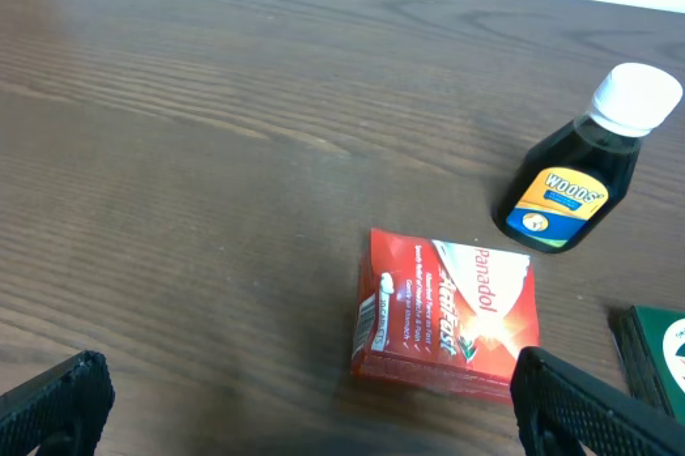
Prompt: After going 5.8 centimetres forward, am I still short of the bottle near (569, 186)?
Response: Yes.

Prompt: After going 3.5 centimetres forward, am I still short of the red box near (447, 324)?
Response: Yes.

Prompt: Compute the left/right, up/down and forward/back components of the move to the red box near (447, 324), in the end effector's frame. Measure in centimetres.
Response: Right by 6.8 centimetres, then down by 5.5 centimetres, then forward by 8.3 centimetres.

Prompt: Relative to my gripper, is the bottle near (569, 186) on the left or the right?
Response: Right.

